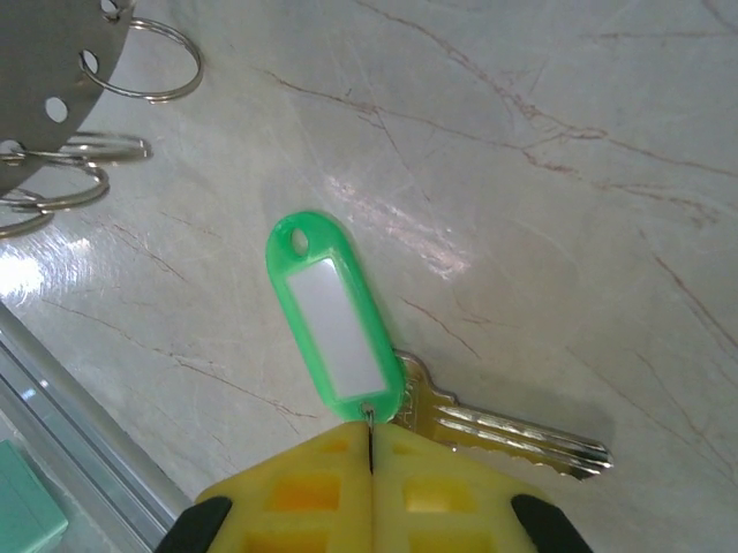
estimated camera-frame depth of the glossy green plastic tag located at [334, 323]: 10 centimeters
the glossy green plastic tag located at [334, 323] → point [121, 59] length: 8 centimeters
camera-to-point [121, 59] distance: 11 centimeters
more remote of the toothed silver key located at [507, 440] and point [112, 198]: Point [112, 198]
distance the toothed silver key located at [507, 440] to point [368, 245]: 5 centimeters
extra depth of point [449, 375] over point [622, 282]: 2 centimeters
